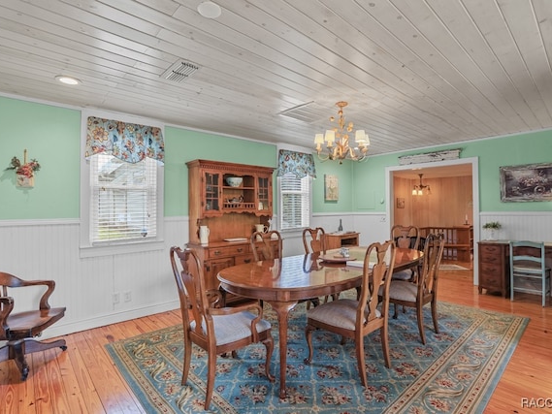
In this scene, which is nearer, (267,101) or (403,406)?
(403,406)

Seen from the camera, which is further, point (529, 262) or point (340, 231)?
point (340, 231)

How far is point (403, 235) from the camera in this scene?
14.8 feet

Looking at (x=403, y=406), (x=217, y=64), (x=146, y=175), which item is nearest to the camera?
(x=403, y=406)

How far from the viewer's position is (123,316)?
146 inches

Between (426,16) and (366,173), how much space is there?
4.93 m

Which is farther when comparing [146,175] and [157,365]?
[146,175]

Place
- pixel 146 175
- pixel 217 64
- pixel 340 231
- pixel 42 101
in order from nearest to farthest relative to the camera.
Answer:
1. pixel 217 64
2. pixel 42 101
3. pixel 146 175
4. pixel 340 231

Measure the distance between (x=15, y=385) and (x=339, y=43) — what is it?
347 cm

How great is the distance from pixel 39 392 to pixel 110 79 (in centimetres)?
251

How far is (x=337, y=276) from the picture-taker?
2528 mm

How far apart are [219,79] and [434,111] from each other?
2.50 m

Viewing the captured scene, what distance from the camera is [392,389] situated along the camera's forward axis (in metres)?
2.21

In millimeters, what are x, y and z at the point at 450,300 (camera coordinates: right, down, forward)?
(2437, 1298, 4321)

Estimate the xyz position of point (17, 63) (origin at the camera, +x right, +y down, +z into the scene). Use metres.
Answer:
(-1.97, -1.10, 2.42)

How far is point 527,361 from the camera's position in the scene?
2585 millimetres

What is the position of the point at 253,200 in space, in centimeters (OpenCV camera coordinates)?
(-33, -10, 470)

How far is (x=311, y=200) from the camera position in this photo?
592cm

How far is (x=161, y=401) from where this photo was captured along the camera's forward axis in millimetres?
2131

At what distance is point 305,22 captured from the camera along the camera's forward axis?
6.24 ft

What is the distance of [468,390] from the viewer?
2.19m

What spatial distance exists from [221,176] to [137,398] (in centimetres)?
275

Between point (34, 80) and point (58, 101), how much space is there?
21.0 inches
